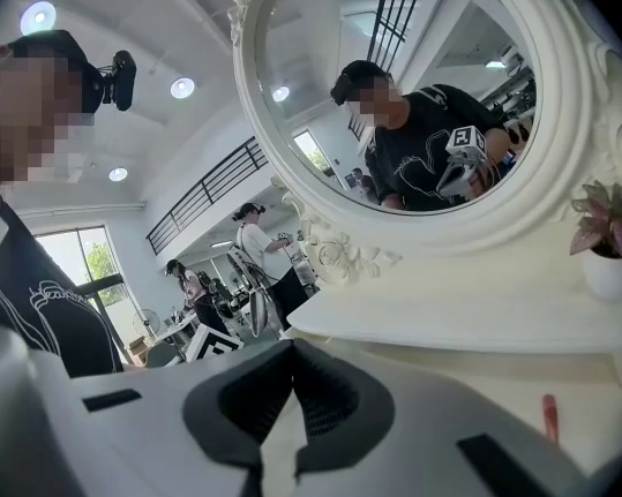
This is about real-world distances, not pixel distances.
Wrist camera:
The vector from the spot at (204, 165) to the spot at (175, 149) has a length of 123cm.
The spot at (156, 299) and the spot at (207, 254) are 213cm apart.
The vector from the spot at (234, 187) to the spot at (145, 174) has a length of 336cm.
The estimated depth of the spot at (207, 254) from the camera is 516cm.
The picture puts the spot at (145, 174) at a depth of 384cm.
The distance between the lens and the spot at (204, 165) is 377cm.
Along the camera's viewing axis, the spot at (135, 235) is 392cm out.
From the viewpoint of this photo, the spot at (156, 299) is 384cm away.
